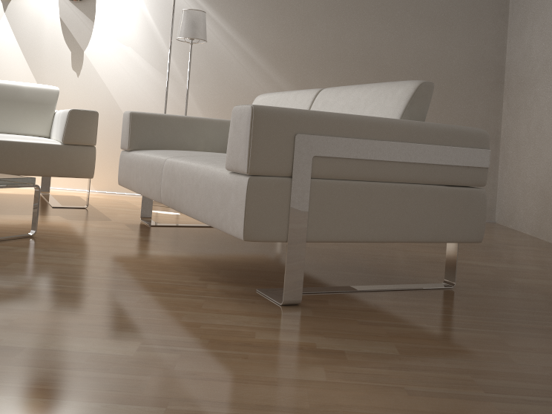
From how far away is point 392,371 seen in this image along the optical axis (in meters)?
1.46

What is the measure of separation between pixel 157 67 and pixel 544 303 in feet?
11.2

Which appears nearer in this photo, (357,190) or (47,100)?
(357,190)

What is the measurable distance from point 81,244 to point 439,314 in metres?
1.47

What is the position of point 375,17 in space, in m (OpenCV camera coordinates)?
(0.75, -1.43, 4.77)

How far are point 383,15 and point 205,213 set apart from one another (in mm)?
3191

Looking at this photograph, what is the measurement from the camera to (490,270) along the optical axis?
2822 mm

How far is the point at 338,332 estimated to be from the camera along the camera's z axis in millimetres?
1726

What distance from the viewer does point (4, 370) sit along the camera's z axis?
129 centimetres

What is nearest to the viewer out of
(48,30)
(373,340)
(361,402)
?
(361,402)

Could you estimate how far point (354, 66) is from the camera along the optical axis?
4.81m

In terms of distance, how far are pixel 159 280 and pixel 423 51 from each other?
3.35 meters

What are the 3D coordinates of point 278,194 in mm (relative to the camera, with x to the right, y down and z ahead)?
(7, -39, 1891)

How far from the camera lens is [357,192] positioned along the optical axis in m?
2.00

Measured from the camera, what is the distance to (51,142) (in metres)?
3.63

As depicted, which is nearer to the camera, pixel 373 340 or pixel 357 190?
pixel 373 340

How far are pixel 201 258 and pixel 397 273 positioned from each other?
767 mm

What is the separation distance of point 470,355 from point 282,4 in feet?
12.1

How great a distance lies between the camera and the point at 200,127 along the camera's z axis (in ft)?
11.2

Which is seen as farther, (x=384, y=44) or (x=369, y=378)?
(x=384, y=44)

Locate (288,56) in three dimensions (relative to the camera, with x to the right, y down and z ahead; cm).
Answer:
(9, -114, 480)

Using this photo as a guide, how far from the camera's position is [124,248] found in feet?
8.74

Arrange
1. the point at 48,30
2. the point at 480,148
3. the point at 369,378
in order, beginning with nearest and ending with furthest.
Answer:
the point at 369,378
the point at 480,148
the point at 48,30
